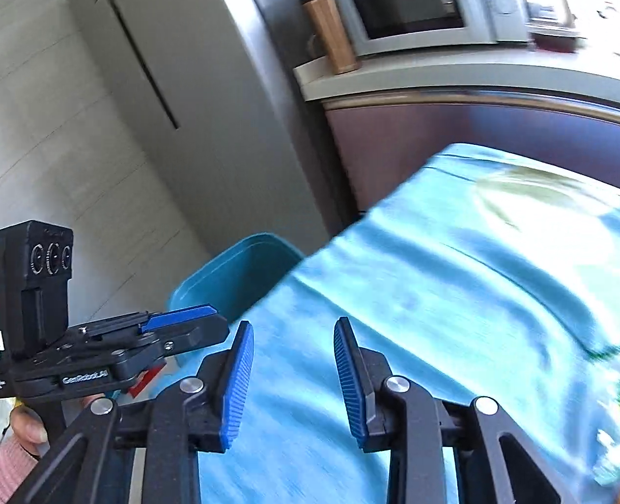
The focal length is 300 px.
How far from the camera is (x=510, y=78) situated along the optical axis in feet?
1.131

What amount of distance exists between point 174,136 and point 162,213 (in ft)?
1.696

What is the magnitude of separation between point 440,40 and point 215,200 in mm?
912

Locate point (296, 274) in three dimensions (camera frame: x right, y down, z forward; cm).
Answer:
(-1.1, 2.0, 26.6)

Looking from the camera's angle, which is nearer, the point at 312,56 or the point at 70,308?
the point at 312,56

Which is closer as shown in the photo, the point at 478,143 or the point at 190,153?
the point at 478,143

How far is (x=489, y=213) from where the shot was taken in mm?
238

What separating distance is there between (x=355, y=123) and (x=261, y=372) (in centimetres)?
56.3

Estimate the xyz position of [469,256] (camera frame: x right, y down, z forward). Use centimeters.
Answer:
(12.6, 0.3, 21.5)

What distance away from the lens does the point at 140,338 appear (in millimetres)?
144

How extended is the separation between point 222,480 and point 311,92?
2.257ft

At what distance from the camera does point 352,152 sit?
67.9 centimetres

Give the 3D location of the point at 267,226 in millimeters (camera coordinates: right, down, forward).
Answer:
(-137, -84, 978)

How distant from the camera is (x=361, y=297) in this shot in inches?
8.90

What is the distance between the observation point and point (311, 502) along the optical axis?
125 mm

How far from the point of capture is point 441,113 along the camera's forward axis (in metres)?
0.474

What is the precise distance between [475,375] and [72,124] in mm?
1480

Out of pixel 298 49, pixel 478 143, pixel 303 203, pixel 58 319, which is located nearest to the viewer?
pixel 58 319

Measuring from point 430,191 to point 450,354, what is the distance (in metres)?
0.180

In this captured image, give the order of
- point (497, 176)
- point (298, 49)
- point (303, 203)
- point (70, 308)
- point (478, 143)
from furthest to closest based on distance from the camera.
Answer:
point (70, 308)
point (303, 203)
point (298, 49)
point (478, 143)
point (497, 176)

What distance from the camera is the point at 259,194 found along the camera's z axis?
87.7 cm

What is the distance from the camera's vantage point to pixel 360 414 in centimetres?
7.1

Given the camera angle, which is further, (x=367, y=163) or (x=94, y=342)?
(x=367, y=163)
